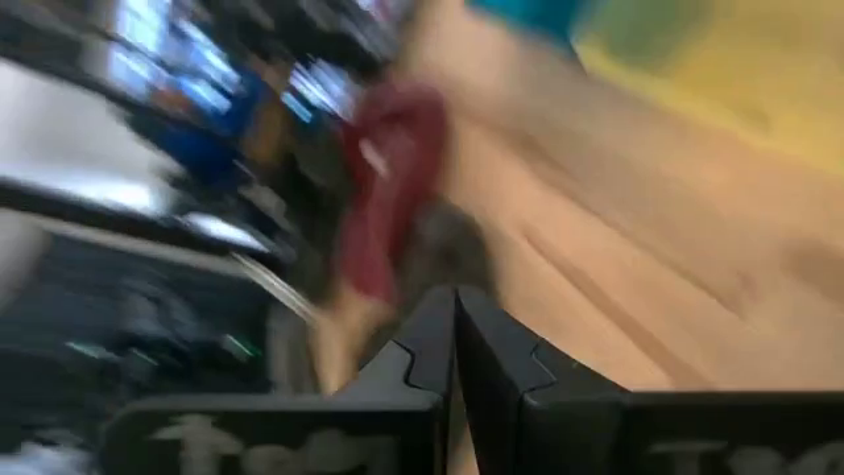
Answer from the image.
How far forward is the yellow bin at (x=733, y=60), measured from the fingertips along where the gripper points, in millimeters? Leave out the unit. 148
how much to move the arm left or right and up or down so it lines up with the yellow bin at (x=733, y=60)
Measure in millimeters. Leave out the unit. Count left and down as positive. [-154, -65]
